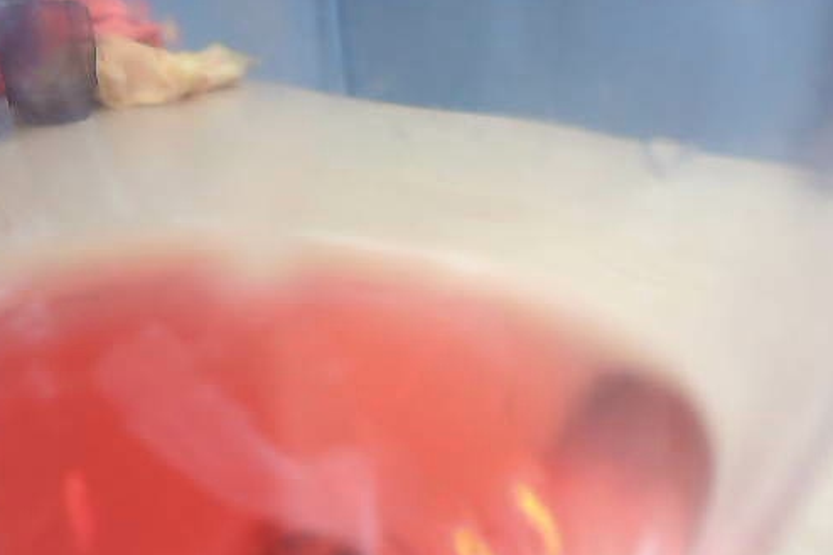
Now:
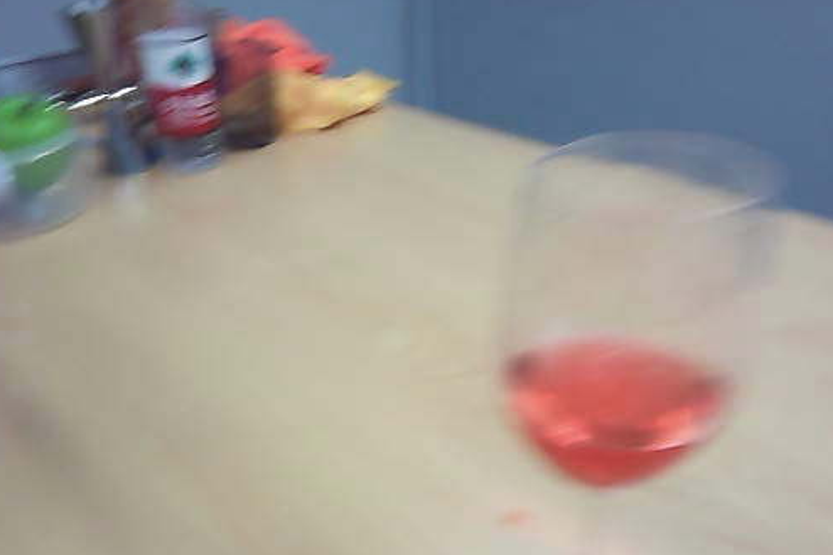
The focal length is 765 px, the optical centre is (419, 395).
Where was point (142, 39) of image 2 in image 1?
out of view
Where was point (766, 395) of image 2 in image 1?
[762, 428]
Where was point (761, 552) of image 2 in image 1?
out of view
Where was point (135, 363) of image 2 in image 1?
out of view
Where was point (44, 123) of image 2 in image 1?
out of view
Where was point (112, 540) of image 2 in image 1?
out of view
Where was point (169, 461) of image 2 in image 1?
out of view
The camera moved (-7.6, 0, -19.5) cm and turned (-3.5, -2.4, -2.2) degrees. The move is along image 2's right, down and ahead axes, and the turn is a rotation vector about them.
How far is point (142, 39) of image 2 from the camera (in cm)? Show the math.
Same point in image 1: out of view, so can't triangulate
Depth by eye ≈ 75.1 cm
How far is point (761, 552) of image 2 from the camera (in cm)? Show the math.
Same point in image 1: out of view, so can't triangulate
Depth by eye ≈ 36.3 cm
